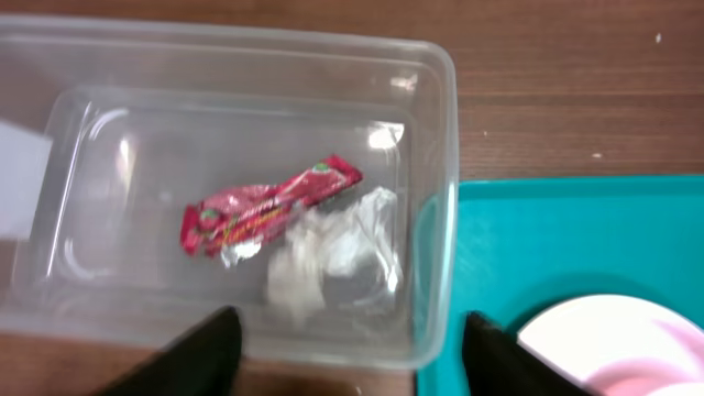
The horizontal offset in the image from the tool tip to the white tissue seen at (333, 240) is 0.5 inches to the left.
The camera sees the red wrapper seen at (245, 213) at a depth of 10.5 inches.
In the pointing direction, the distance still to close between the jaws and the teal tray seen at (565, 238) is 7.0 inches.
Counting only the direction the gripper points, the white tissue seen at (333, 240) is ahead of the jaw tips by 5.9 inches.
Relative to the jaws, the side-to-side position of the red wrapper seen at (245, 213) is 3.1 inches to the left.
Centering the tool tip on the teal tray seen at (565, 238) calls for a sideways translation of 6.9 inches to the right.
